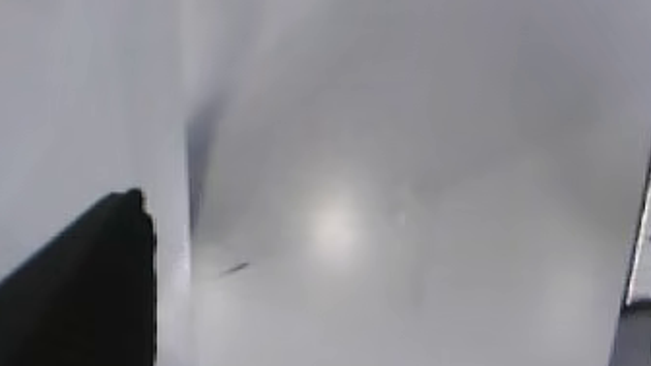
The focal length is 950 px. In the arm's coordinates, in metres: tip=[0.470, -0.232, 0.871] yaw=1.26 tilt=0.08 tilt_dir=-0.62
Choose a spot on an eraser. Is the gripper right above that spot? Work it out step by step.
Eraser: at (434, 107)
Going straight down, the gripper lands at: (400, 210)
Error right in the picture ≈ 0.004 m
Error up in the picture ≈ 0.016 m
Picture right, in the arm's axes = (cos(yaw), sin(yaw)) = (cos(1.26), sin(1.26)) = (0.306, 0.952)
Picture up, in the arm's axes = (-sin(yaw), cos(yaw)) = (-0.952, 0.306)
Move = error right * picture right + error up * picture up = 0.004 * (0.306, 0.952) + 0.016 * (-0.952, 0.306) = (-0.014, 0.009) m
Target = tip + move = (0.470, -0.232) + (-0.014, 0.009) = (0.456, -0.223) m
Length of the move = sqrt((-0.014)^2 + 0.009^2) = 0.017 m
Lined up (within 0.02 m)? 0.017 < 0.02, so yes
